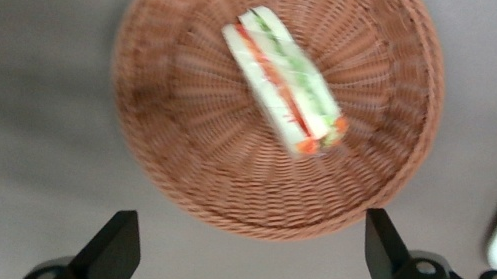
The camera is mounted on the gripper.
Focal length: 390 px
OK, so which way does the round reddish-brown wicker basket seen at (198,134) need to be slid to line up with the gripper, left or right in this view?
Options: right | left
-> right
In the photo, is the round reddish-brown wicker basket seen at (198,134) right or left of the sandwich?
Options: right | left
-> left
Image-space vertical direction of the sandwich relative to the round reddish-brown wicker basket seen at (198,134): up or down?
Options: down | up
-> up
